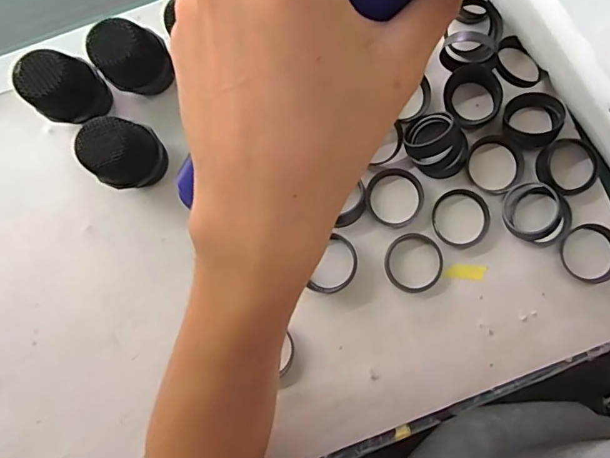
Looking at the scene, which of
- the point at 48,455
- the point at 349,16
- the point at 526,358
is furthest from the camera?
the point at 48,455

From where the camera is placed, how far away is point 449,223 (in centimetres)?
36.1

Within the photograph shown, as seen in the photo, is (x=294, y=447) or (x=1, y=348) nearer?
(x=294, y=447)

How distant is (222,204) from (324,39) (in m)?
0.06

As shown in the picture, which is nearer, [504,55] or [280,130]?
[280,130]

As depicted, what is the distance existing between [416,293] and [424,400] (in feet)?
0.25

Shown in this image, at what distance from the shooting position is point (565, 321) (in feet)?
1.10

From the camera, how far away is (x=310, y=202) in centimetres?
16.3

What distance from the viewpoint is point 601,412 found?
0.45 metres

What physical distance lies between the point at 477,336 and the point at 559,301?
2.61 inches

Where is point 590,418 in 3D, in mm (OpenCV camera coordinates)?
(273, 182, 434)

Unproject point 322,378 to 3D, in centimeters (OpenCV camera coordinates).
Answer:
(1.6, 10.8, 36.7)

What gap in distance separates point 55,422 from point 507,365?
0.33 meters

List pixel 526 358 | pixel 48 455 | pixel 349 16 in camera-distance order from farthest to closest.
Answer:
pixel 48 455, pixel 526 358, pixel 349 16

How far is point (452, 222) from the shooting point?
36.1 centimetres

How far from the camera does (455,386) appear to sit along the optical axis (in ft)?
1.14

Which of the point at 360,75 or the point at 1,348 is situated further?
the point at 1,348

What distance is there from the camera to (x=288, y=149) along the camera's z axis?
154mm

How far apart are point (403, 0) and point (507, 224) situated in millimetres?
236

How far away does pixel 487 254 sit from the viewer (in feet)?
1.16

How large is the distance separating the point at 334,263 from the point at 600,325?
203 millimetres

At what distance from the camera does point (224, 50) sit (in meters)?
0.15

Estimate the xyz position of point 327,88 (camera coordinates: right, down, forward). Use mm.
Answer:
(8, -44, 150)
